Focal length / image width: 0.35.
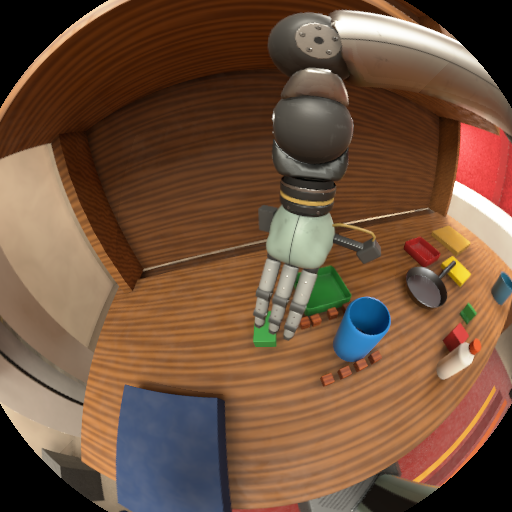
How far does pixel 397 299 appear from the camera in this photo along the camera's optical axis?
1.280 feet

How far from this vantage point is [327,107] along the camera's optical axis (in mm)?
93

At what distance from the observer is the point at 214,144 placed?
486mm

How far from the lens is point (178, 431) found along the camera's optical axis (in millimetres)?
190

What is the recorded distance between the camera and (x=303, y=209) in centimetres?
16.1

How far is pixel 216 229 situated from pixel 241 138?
349 mm

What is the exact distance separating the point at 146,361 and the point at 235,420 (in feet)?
0.92

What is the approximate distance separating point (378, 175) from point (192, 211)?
82.9 centimetres

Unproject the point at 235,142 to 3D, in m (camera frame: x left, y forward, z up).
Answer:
(0.066, 0.495, 0.368)

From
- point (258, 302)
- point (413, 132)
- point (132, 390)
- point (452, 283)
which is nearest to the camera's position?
point (258, 302)

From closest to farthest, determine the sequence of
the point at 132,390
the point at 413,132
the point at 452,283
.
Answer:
the point at 132,390, the point at 452,283, the point at 413,132

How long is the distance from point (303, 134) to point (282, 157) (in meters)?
0.04

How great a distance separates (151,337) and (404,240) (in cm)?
100.6

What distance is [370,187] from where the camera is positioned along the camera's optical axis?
66.6 cm

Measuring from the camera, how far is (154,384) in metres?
0.31

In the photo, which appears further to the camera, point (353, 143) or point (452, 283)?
point (353, 143)

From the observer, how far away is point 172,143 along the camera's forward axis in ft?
1.48

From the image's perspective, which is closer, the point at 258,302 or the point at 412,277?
the point at 258,302

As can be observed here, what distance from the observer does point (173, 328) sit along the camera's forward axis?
0.44 m

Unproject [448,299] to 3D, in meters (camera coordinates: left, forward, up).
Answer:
(-0.623, 0.319, -0.141)

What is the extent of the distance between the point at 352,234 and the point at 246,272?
465mm

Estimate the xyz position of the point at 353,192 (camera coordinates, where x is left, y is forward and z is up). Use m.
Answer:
(-0.430, 0.671, 0.280)
